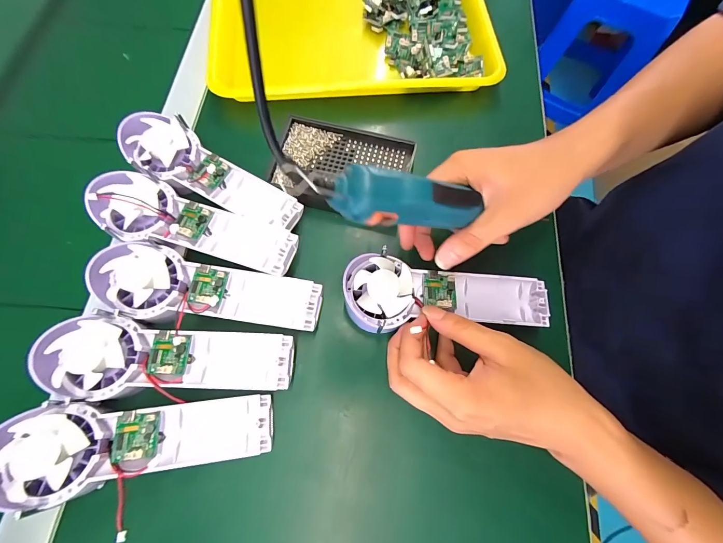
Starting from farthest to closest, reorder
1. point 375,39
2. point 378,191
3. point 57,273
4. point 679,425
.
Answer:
point 57,273 > point 375,39 > point 679,425 > point 378,191

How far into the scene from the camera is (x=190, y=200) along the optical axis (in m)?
0.28

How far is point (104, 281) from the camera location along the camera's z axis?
0.26 metres

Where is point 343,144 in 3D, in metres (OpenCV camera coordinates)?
(-0.019, -0.135, 0.339)

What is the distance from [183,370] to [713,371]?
41.3 centimetres

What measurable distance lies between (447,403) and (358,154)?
253 millimetres

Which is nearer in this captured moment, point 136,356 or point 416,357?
point 416,357

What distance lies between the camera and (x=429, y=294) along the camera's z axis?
0.27 m

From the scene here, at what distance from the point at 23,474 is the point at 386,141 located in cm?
38.1

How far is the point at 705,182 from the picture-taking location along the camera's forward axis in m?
0.24

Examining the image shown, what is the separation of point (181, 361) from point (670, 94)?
0.43 meters

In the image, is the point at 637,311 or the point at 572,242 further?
the point at 572,242

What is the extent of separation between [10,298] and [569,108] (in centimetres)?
178.5

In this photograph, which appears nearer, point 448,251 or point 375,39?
point 448,251

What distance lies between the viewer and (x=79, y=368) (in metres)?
0.23

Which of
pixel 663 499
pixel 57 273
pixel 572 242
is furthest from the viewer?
pixel 57 273

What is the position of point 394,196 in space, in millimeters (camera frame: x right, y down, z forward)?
(20, -45, 190)

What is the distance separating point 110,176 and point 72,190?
2.795 feet

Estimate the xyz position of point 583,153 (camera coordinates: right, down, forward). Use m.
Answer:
(0.156, -0.083, 0.223)

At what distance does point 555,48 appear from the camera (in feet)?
3.35

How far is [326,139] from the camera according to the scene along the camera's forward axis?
0.34 meters

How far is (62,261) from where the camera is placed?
0.90 meters

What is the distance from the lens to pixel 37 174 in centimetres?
82.1
